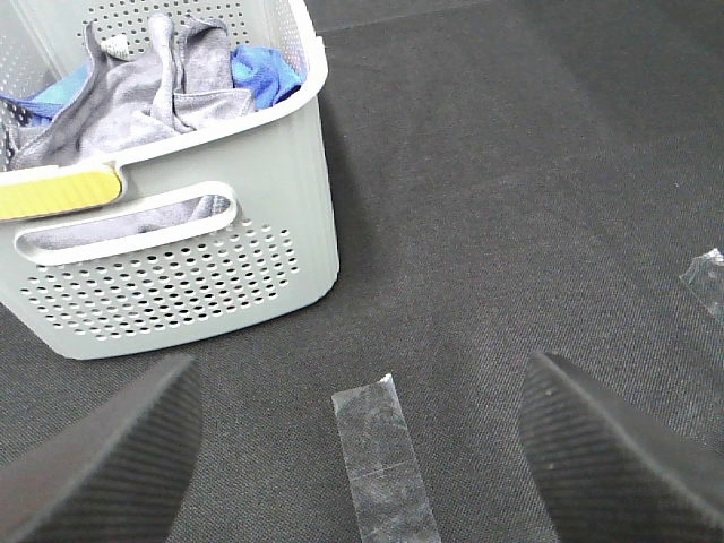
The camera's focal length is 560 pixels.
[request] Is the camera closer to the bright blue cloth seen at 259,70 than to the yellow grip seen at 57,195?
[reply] No.
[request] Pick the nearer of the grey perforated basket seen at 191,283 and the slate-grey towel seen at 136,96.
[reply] The grey perforated basket.
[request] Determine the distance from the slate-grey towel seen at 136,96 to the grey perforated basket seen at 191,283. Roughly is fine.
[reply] 23 cm.
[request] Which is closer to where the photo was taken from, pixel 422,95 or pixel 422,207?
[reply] Pixel 422,207.
